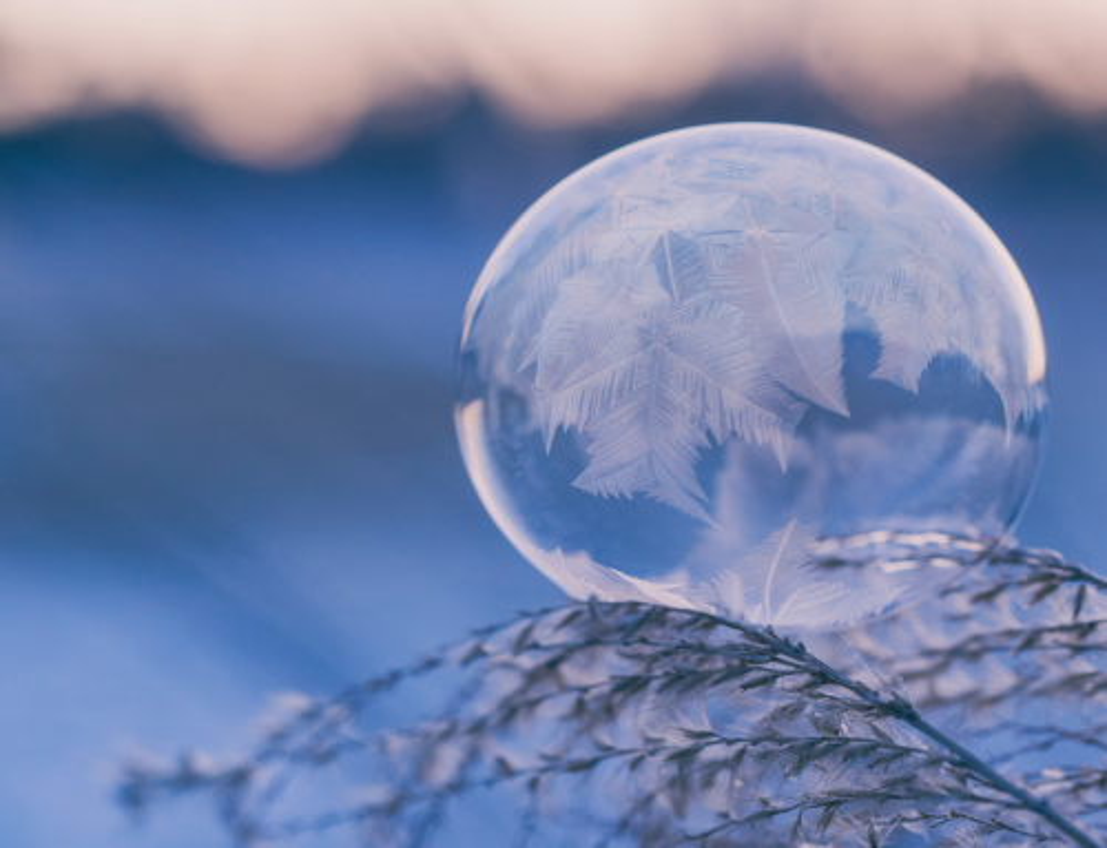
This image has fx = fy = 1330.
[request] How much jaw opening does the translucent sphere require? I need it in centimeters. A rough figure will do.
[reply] 6
